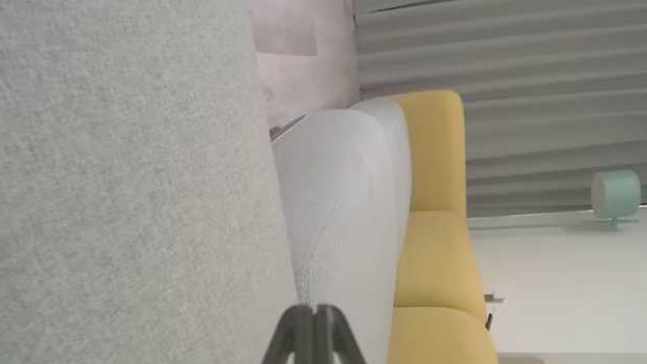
Is distance camera to the surface at 516,44 smaller than 6 ft? Return a boolean. Answer: false
dist the surface at 516,44 to the surface at 32,95? (Unit: feet) Answer: 12.0 ft
Is the surface at 546,291 further away from the camera than the surface at 561,11? Return a boolean. Answer: false
Less than 5 ft between the lens and the surface at 432,52? Return a boolean. Answer: false
What is the distance between the camera and the surface at 330,86? (Unit: feet) Answer: 8.6 ft
depth of the surface at 593,79
(Unit: feet) Answer: 11.2 ft
